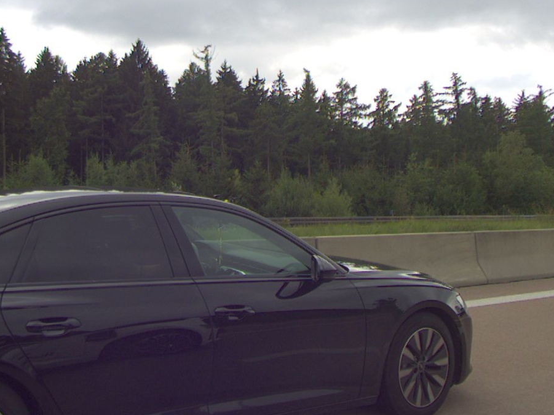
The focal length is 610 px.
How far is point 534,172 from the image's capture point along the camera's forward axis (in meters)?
74.2

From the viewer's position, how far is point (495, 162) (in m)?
77.6

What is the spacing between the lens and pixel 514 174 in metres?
73.7

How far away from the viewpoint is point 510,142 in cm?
7627

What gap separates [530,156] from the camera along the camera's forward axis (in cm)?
7611
